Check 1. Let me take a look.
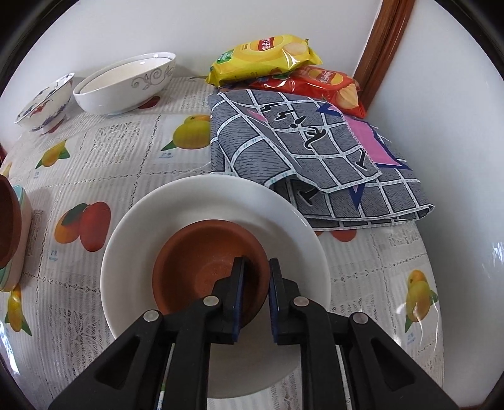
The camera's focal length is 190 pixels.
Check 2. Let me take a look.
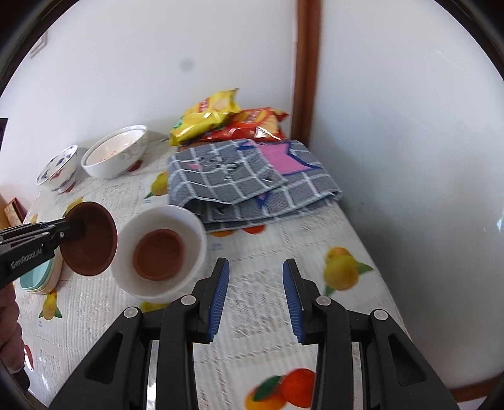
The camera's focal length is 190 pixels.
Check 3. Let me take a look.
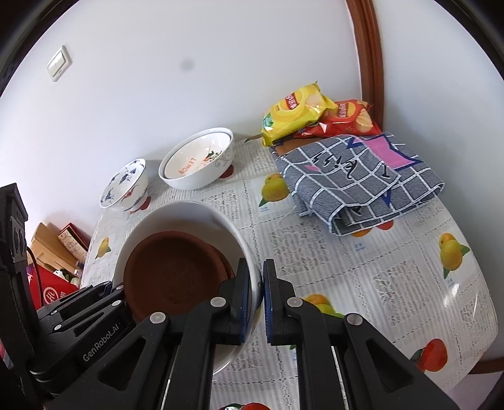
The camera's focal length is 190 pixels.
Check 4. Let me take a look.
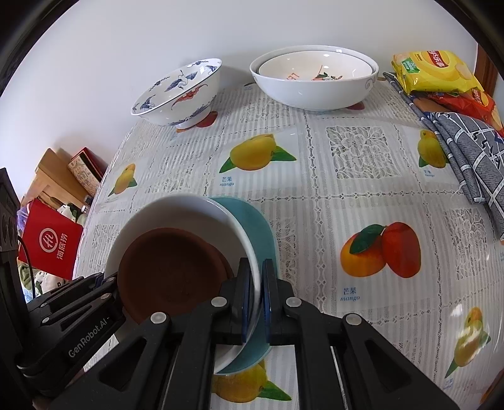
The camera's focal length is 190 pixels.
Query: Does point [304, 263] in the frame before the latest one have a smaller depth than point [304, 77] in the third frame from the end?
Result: Yes
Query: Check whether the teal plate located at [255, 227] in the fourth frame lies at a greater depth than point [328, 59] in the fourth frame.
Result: No
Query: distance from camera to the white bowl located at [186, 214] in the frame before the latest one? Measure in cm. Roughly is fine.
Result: 14cm
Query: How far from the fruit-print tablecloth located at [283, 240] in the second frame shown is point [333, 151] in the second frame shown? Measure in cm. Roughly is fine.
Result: 33cm
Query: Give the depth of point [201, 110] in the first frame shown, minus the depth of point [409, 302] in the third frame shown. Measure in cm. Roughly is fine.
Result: 7cm
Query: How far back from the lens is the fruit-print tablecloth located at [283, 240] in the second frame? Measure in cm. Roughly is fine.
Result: 27cm
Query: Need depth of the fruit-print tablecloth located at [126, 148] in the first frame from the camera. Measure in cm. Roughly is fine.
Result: 19cm
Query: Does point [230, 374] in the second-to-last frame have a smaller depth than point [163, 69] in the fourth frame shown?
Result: Yes
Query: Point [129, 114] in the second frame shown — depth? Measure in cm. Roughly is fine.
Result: 41cm
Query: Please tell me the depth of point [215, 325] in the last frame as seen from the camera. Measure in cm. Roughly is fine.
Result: 7cm
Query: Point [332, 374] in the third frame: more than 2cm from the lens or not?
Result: Yes
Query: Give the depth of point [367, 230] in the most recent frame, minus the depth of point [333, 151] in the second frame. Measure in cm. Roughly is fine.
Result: -32cm
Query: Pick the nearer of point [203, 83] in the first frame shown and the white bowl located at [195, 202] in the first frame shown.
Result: The white bowl located at [195, 202] in the first frame shown
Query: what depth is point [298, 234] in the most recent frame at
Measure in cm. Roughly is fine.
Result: 17cm
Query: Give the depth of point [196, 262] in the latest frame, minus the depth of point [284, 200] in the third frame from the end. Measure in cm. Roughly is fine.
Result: -17cm
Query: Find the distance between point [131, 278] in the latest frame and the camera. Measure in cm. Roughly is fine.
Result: 10cm
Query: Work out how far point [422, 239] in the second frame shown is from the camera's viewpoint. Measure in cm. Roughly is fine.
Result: 25cm
